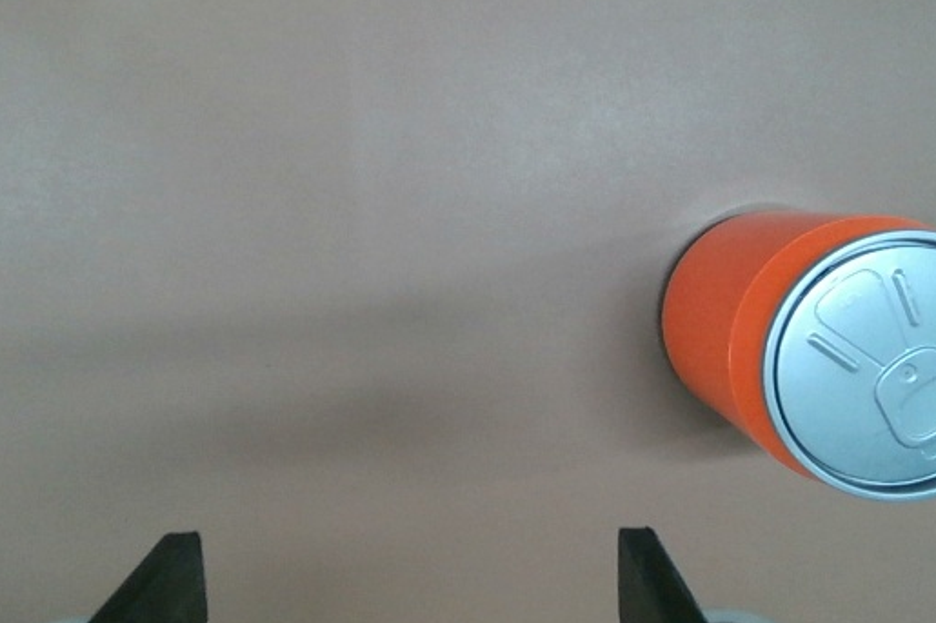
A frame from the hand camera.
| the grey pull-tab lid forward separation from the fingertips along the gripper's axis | 25.1cm |
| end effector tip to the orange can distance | 35.7cm |
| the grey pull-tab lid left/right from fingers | 27.7cm to the right |
